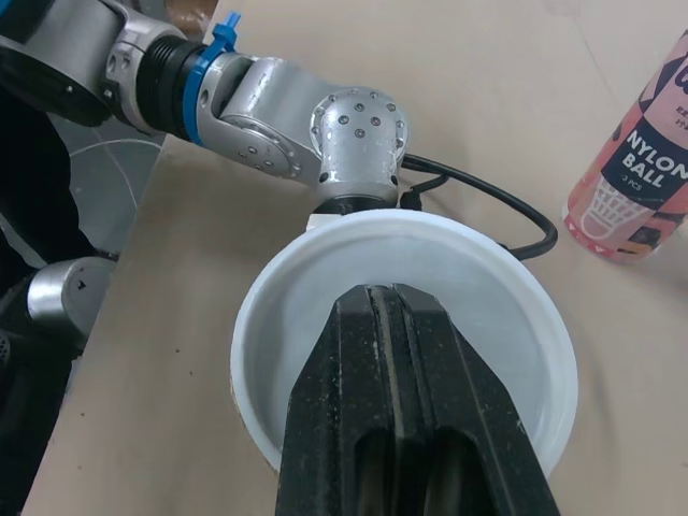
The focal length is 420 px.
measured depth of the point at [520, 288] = 3.4 inches
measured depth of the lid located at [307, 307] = 3.7 inches
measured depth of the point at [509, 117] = 13.9 inches
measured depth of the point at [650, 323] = 10.2 inches
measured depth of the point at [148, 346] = 9.3 inches
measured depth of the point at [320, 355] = 2.9 inches
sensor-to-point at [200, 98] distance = 9.0 inches
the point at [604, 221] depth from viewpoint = 10.4 inches
